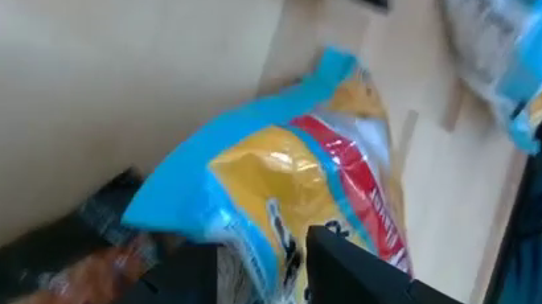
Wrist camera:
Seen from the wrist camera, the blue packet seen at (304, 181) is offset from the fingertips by eleven millimetres to the right.
